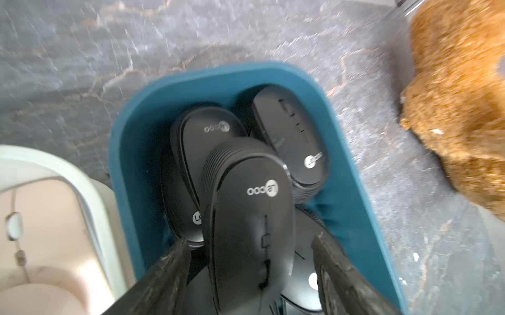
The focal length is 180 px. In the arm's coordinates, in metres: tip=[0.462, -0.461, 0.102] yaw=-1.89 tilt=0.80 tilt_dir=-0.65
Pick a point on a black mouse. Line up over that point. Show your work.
Black mouse: pixel (251, 208)
Going straight down, the gripper lands at: (252, 250)
Error right in the picture ≈ -0.004 m
Error up in the picture ≈ 0.021 m
Picture right, in the arm's axes = (cos(yaw), sin(yaw)) = (cos(-1.89), sin(-1.89)) = (-0.314, -0.949)
Picture up, in the arm's axes = (-sin(yaw), cos(yaw)) = (0.949, -0.314)
Move = error right × picture right + error up × picture up = -0.004 × (-0.314, -0.949) + 0.021 × (0.949, -0.314) = (0.021, -0.003) m
Target = tip + move = (0.462, -0.461) + (0.021, -0.003) = (0.483, -0.464) m
Length of the move = √(0.021² + (-0.003)²) = 0.021 m
Already lined up (within 0.02 m)? 0.021 ≥ 0.02, so no
